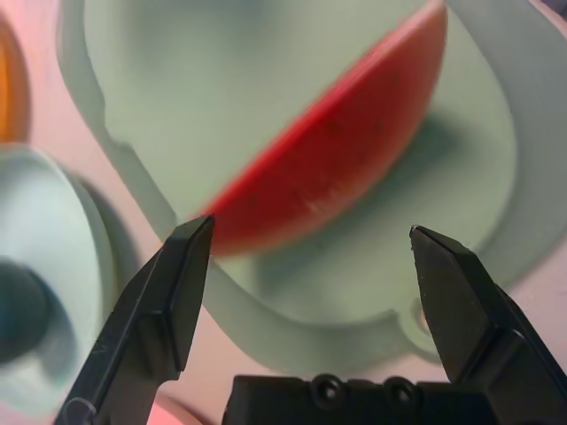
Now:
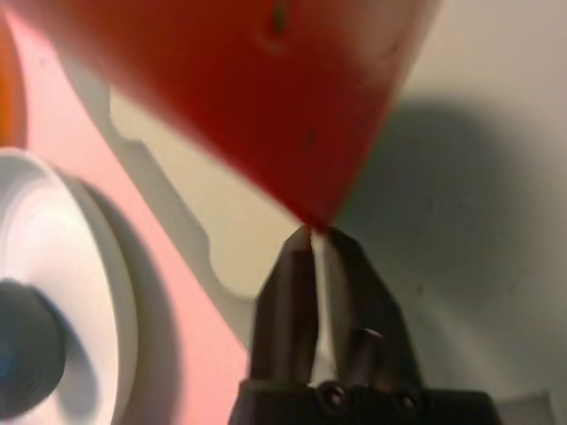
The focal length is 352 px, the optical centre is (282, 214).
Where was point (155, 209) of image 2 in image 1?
[135, 196]
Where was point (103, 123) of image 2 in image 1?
[98, 129]
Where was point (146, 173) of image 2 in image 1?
[130, 168]
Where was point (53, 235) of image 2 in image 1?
[49, 218]
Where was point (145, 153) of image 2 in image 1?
[130, 153]
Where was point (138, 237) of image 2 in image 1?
[120, 219]
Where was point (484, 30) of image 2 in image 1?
hidden
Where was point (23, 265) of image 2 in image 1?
[20, 244]
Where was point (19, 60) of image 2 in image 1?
[34, 77]
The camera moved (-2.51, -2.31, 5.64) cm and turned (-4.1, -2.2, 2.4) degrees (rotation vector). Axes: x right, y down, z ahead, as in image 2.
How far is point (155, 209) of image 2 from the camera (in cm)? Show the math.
Same point in image 1: (135, 196)
Lens distortion: small
With the camera's turn undone = (135, 196) rotated by (4.1, 2.2, -2.4) degrees = (149, 177)
Parallax in y = 177 - 209 = -32 px
Pixels from centre = 177 - 214 = -37 px
Depth = (focal length * move down - pixels from centre * move ahead) / parallax = (352 * (-2.31) - (-37) * 5.64) / (-32) = (-813.12 - (-208.68)) / (-32) = -604.44 / (-32) = 18.9 cm
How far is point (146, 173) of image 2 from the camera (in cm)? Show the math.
Same point in image 1: (130, 168)
Lens distortion: small
With the camera's turn undone = (130, 168) rotated by (4.1, 2.2, -2.4) degrees = (142, 149)
Parallax in y = 149 - 173 = -24 px
Pixels from centre = 149 - 214 = -65 px
Depth = (focal length * move down - pixels from centre * move ahead) / parallax = (352 * (-2.31) - (-65) * 5.64) / (-24) = (-813.12 - (-366.6)) / (-24) = -446.52 / (-24) = 18.6 cm
